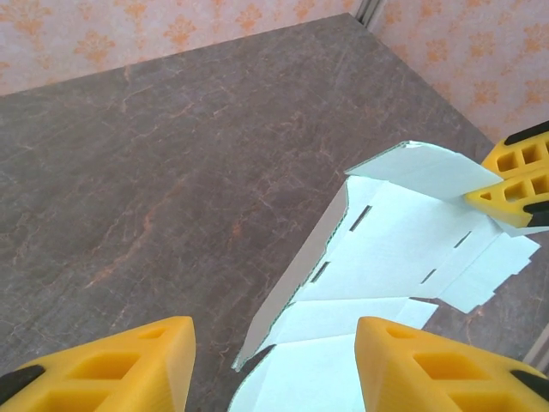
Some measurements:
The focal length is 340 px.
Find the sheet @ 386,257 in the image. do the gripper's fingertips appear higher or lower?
lower
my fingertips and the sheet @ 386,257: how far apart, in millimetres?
170 millimetres
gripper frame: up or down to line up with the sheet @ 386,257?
down
